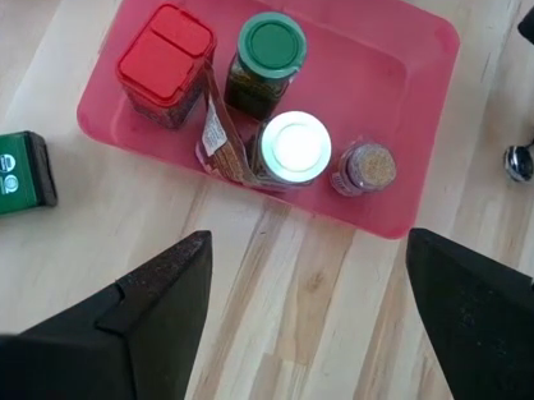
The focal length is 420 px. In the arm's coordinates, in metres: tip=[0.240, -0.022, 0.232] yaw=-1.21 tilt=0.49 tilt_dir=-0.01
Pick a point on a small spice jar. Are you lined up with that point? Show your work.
Small spice jar: at (367, 168)
Spot straight below the gripper: (232, 228)
Gap right in the picture: about 0.098 m
Gap up in the picture: about 0.047 m
Picture right, in the arm's axes = (cos(yaw), sin(yaw)) = (cos(-1.21), sin(-1.21)) = (0.353, -0.936)
Picture up, in the arm's axes = (-sin(yaw), cos(yaw)) = (0.936, 0.353)
Move = gap right * picture right + gap up * picture up = 0.098 * (0.353, -0.936) + 0.047 * (0.936, 0.353) = (0.079, -0.075) m
Target = tip + move = (0.240, -0.022) + (0.079, -0.075) = (0.319, -0.097) m
Length of the move = sqrt(0.079^2 + (-0.075)^2) = 0.109 m
Lined up (within 0.02 m)? 0.109 >= 0.02, so no
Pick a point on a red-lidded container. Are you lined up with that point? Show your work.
Red-lidded container: at (165, 58)
Spot straight below the gripper: (232, 228)
Gap right in the picture: about -0.052 m
Gap up in the picture: about 0.112 m
Picture right, in the arm's axes = (cos(yaw), sin(yaw)) = (cos(-1.21), sin(-1.21)) = (0.353, -0.936)
Picture up, in the arm's axes = (-sin(yaw), cos(yaw)) = (0.936, 0.353)
Move = gap right * picture right + gap up * picture up = -0.052 * (0.353, -0.936) + 0.112 * (0.936, 0.353) = (0.086, 0.088) m
Target = tip + move = (0.240, -0.022) + (0.086, 0.088) = (0.326, 0.066) m
Length of the move = sqrt(0.086^2 + 0.088^2) = 0.123 m
Lined up (within 0.02 m)? 0.123 >= 0.02, so no
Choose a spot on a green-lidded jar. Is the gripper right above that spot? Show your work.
Green-lidded jar: at (271, 56)
Spot straight below the gripper: (232, 228)
Gap right in the picture: about 0.014 m
Gap up in the picture: about 0.108 m
Picture right, in the arm's axes = (cos(yaw), sin(yaw)) = (cos(-1.21), sin(-1.21)) = (0.353, -0.936)
Picture up, in the arm's axes = (-sin(yaw), cos(yaw)) = (0.936, 0.353)
Move = gap right * picture right + gap up * picture up = 0.014 * (0.353, -0.936) + 0.108 * (0.936, 0.353) = (0.106, 0.025) m
Target = tip + move = (0.240, -0.022) + (0.106, 0.025) = (0.346, 0.003) m
Length of the move = sqrt(0.106^2 + 0.025^2) = 0.109 m
Lined up (within 0.02 m)? 0.109 >= 0.02, so no
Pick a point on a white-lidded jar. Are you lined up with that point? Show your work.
White-lidded jar: at (295, 147)
Spot straight below the gripper: (232, 228)
Gap right in the picture: about 0.029 m
Gap up in the picture: about 0.051 m
Picture right, in the arm's axes = (cos(yaw), sin(yaw)) = (cos(-1.21), sin(-1.21)) = (0.353, -0.936)
Picture up, in the arm's axes = (-sin(yaw), cos(yaw)) = (0.936, 0.353)
Move = gap right * picture right + gap up * picture up = 0.029 * (0.353, -0.936) + 0.051 * (0.936, 0.353) = (0.058, -0.009) m
Target = tip + move = (0.240, -0.022) + (0.058, -0.009) = (0.298, -0.031) m
Length of the move = sqrt(0.058^2 + (-0.009)^2) = 0.059 m
Lined up (within 0.02 m)? 0.059 >= 0.02, so no
